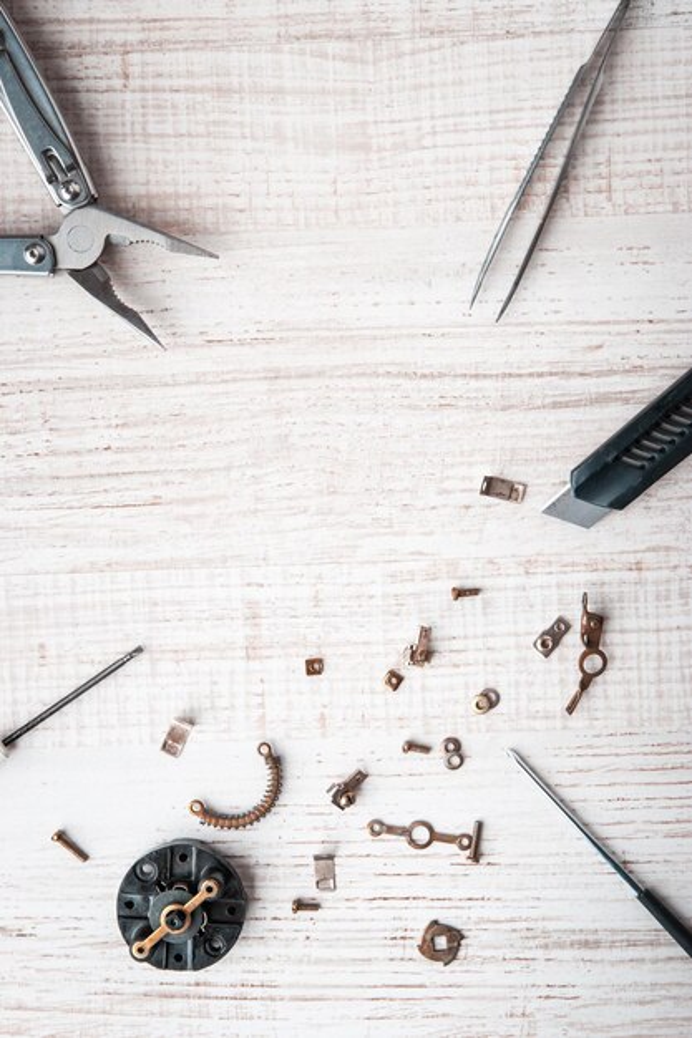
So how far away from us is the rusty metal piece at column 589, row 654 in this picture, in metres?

around 0.615m

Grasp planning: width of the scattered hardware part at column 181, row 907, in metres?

around 0.047m

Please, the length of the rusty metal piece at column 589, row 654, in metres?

around 0.044m

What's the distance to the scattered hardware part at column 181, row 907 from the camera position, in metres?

around 0.605m

